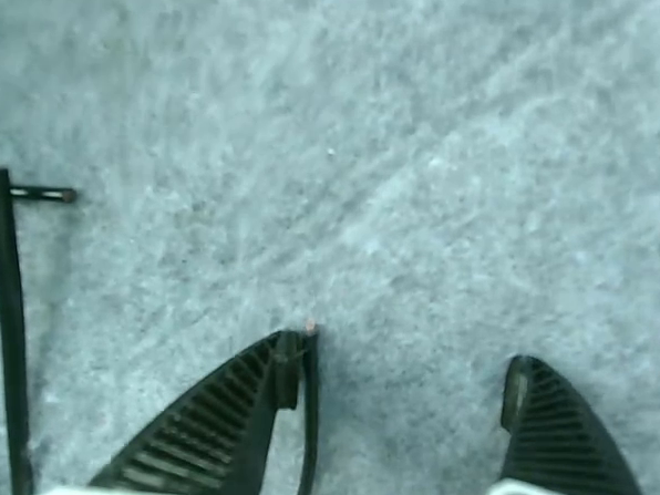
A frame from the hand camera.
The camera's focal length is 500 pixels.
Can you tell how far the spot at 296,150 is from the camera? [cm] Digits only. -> 10.5
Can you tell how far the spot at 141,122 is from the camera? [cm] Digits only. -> 10.8
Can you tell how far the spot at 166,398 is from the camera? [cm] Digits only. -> 12.5
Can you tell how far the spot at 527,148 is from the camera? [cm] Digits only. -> 10.0
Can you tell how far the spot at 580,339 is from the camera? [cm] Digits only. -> 10.9
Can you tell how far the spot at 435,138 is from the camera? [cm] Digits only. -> 10.1
